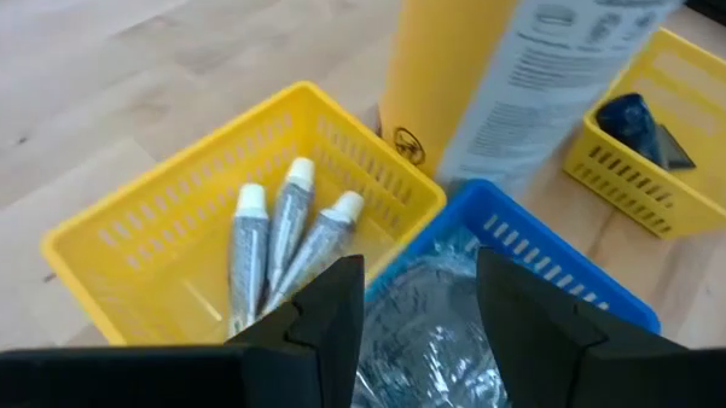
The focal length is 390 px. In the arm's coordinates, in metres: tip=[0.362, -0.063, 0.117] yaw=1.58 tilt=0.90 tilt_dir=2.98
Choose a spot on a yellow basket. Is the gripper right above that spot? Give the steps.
Yellow basket: at (704, 95)
Going straight down, the gripper lands at: (354, 343)
Offset right in the image ≈ 0.274 m
Offset up in the image ≈ 0.189 m
Image right, in the arm's axes = (cos(yaw), sin(yaw)) = (cos(1.58), sin(1.58)) = (-0.009, 1.000)
Image up, in the arm's axes = (-sin(yaw), cos(yaw)) = (-1.000, -0.009)
Move = offset right * image right + offset up * image up = 0.274 * (-0.009, 1.000) + 0.189 * (-1.000, -0.009) = (-0.191, 0.272) m
Goal = tip + move = (0.362, -0.063) + (-0.191, 0.272) = (0.171, 0.209) m
Length of the move = sqrt((-0.191)^2 + 0.272^2) = 0.332 m
Lined up (within 0.02 m)? 0.332 >= 0.02, so no
